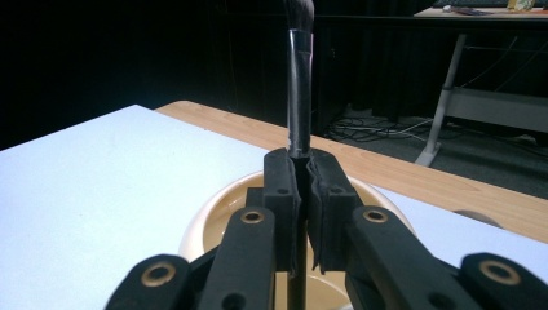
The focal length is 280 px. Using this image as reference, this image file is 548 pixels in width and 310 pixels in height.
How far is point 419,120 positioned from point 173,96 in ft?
5.20

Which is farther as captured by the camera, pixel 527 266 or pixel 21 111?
pixel 21 111

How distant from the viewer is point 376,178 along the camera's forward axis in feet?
1.09

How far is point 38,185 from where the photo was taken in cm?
31.9

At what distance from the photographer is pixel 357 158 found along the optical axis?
0.37m

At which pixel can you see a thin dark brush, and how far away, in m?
(299, 102), 0.097 m

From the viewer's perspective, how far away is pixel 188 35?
126.5 centimetres

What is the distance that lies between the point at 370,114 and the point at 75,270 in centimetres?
211.5

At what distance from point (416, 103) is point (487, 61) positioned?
539mm

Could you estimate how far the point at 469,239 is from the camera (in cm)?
23.0

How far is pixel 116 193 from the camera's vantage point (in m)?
0.30

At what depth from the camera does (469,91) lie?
1.36 meters

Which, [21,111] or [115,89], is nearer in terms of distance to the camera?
[21,111]

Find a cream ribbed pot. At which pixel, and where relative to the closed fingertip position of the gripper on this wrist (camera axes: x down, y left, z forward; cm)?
(213, 218), offset (2.3, 3.6, 1.6)

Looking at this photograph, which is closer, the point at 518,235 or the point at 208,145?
the point at 518,235

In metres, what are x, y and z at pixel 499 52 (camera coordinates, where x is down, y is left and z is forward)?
(-0.486, -1.070, 1.320)

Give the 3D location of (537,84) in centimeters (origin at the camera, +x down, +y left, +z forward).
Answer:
(-32.9, -123.3, 130.7)

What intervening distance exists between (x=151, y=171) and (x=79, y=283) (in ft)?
0.49

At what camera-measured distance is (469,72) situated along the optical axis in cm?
140.7
